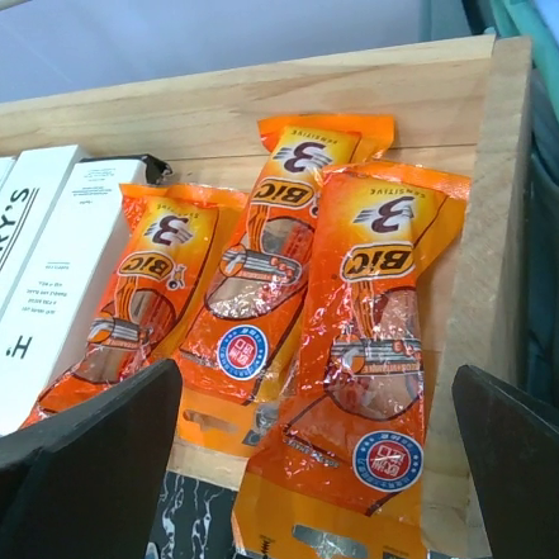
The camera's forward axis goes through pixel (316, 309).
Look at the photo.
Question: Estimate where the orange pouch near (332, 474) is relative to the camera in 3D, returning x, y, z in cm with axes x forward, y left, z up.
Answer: (17.6, -0.6, -5.9)

